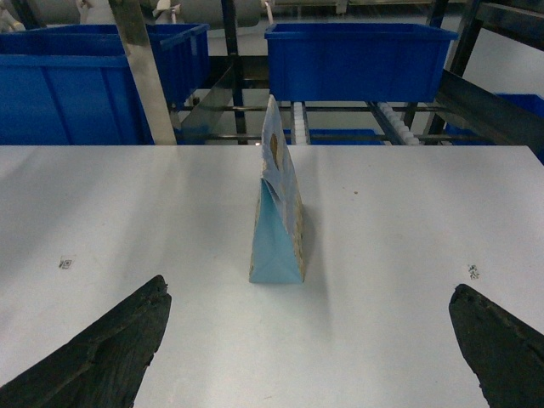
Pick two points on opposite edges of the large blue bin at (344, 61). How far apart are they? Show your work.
Actual size ≈ 43.1 cm
Edges: (268, 61), (443, 63)
Size in the image = √((443 − 268)² + (63 − 61)²) = 175 px
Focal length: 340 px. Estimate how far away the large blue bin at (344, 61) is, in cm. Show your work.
Depth = focal length × actual size ÷ size in the image = 340 × 43.1 ÷ 175 = 83.7 cm
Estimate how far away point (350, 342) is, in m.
0.311
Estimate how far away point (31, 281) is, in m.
0.372
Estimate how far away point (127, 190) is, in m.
0.478
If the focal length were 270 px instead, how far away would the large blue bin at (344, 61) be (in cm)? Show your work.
Depth = focal length × actual size ÷ size in the image = 270 × 43.1 ÷ 175 = 66.5 cm
